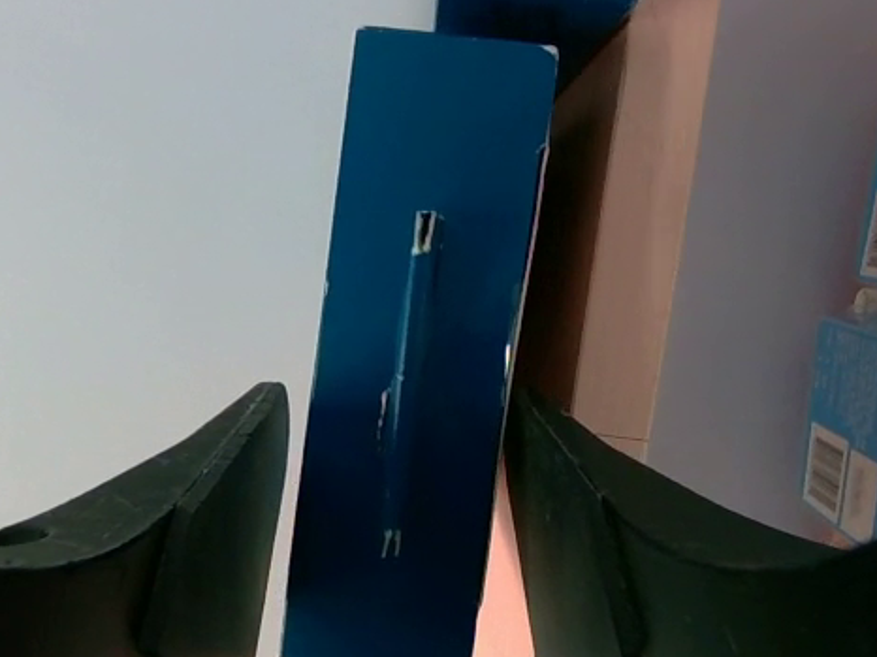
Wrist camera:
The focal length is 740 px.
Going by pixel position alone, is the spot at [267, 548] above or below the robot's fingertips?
below
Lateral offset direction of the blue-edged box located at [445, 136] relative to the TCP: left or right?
right
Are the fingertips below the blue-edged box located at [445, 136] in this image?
yes
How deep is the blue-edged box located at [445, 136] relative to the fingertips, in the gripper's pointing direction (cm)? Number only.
1.2
